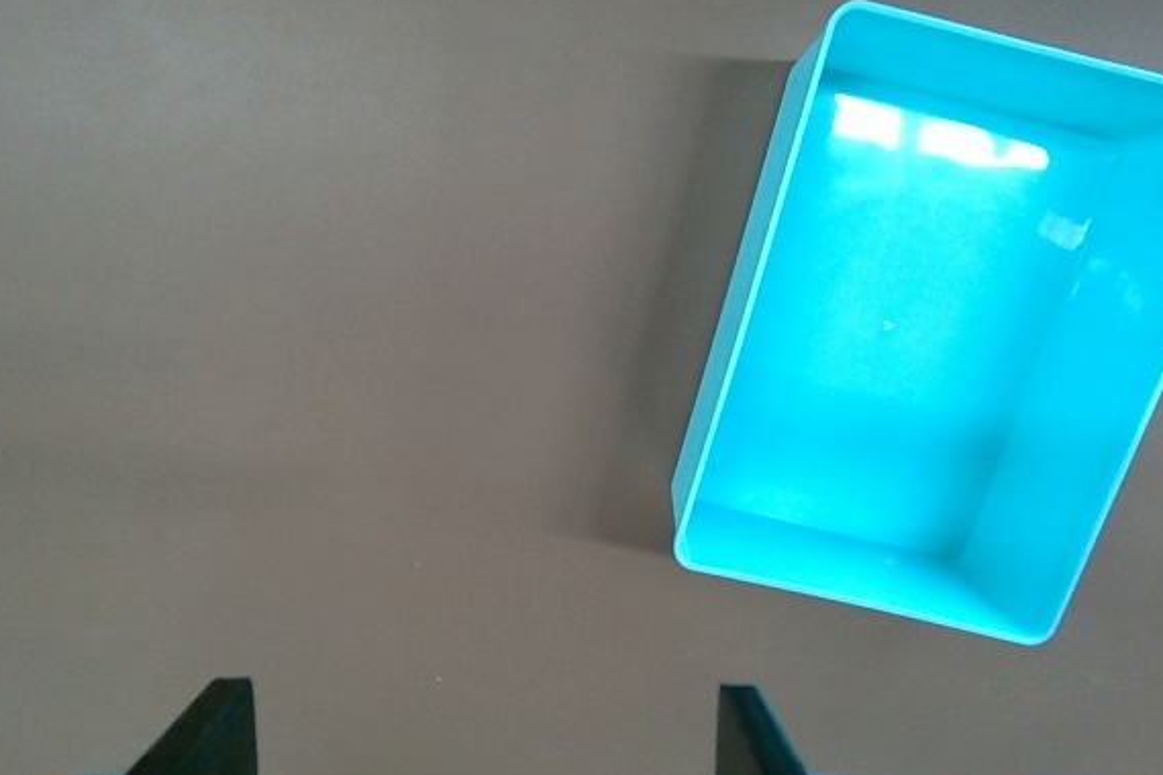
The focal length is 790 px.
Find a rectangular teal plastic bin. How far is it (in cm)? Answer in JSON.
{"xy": [955, 321], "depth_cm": 52.9}
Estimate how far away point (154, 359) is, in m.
0.554
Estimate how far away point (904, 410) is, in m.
0.545
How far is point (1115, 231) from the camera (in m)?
0.486
